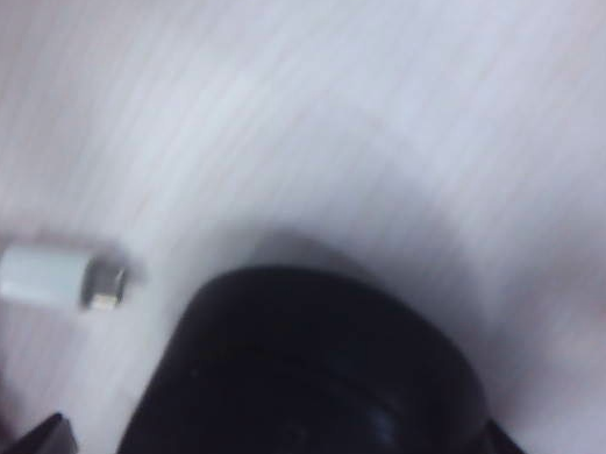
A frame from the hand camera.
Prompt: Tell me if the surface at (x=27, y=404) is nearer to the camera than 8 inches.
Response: Yes.

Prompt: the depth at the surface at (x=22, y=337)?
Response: 5.1 inches.

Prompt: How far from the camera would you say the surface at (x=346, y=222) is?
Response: 3.9 inches.

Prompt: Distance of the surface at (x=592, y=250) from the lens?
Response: 3.5 inches.

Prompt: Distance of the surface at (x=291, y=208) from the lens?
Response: 4.0 inches.

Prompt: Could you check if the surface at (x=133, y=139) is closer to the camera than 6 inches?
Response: Yes.

